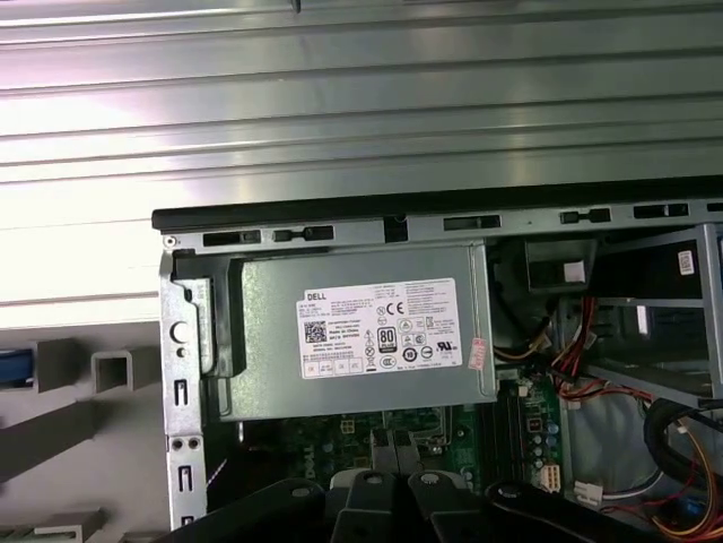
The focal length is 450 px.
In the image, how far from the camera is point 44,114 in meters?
0.38

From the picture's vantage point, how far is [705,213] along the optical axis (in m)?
0.21

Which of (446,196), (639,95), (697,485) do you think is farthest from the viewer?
(639,95)

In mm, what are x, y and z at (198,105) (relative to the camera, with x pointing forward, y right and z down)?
(379, -140, -147)

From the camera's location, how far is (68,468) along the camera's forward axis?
35.7cm

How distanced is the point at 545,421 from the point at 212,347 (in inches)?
10.81

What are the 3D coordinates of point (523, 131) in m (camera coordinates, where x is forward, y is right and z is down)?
(0.383, 0.140, -0.125)

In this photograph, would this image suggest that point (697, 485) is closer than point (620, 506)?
Yes

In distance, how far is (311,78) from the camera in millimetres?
382

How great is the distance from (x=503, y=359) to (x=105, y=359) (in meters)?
0.30

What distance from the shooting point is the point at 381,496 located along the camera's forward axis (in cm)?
10.4

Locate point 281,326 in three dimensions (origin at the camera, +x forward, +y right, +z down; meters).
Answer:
(0.215, -0.038, 0.023)

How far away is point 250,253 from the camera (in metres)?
0.21

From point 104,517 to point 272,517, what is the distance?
1.156 feet

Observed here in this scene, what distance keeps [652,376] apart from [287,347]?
0.23 meters

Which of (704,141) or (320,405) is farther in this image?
(704,141)

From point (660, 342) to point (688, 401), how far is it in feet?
0.49

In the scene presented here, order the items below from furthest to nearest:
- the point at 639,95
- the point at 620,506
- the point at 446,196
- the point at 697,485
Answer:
the point at 639,95 → the point at 620,506 → the point at 697,485 → the point at 446,196

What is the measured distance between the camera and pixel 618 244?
0.29 metres

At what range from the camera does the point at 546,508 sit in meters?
0.10

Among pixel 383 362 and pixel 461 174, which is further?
pixel 461 174

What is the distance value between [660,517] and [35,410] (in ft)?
1.67

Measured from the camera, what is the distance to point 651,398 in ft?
1.04
